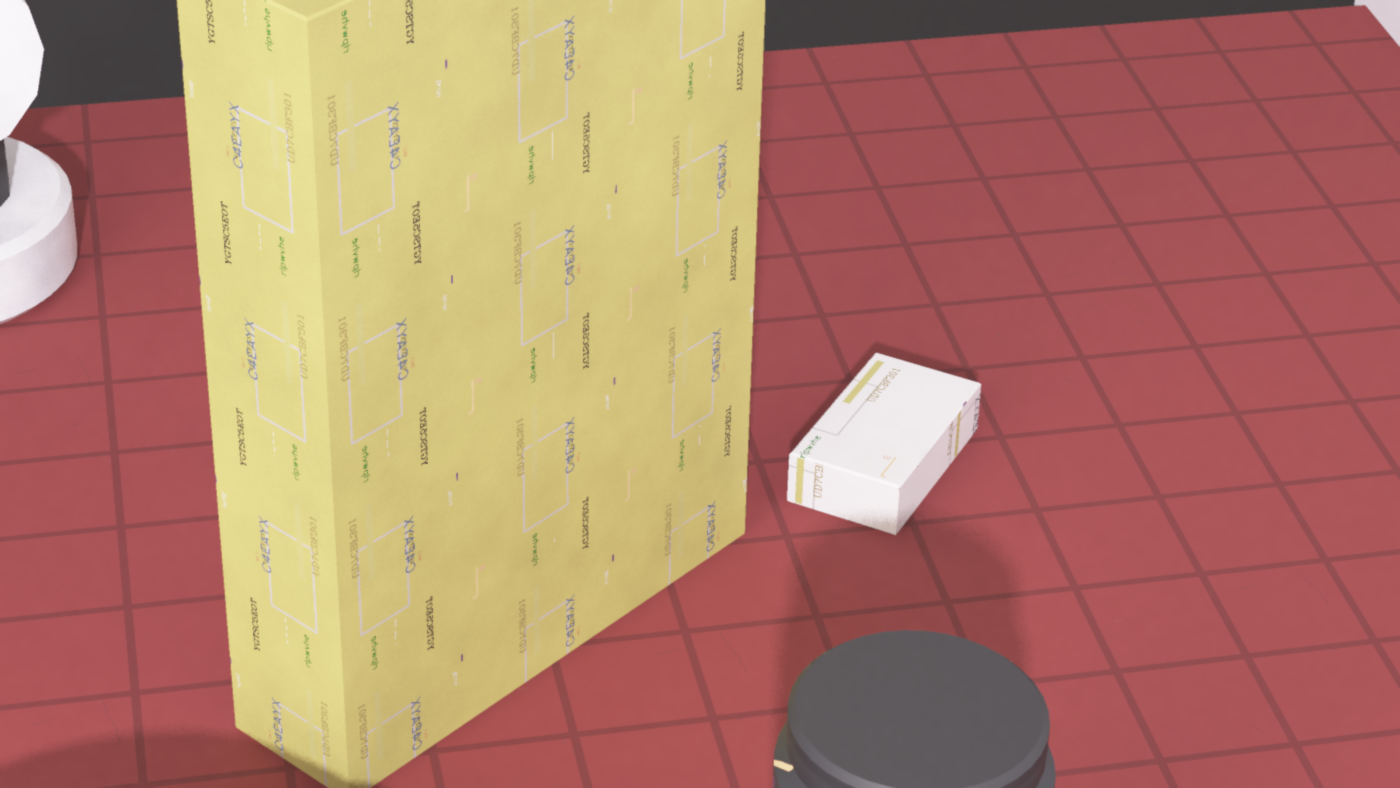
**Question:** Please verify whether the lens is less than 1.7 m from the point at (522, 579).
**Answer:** Yes

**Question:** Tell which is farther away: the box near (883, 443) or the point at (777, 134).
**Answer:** The point at (777, 134)

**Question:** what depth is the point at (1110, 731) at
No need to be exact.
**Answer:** 1.04 m

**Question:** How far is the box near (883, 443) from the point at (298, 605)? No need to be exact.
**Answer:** 0.26 m

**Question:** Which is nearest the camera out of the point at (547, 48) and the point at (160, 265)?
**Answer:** The point at (547, 48)

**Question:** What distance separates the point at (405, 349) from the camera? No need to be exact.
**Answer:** 0.93 m

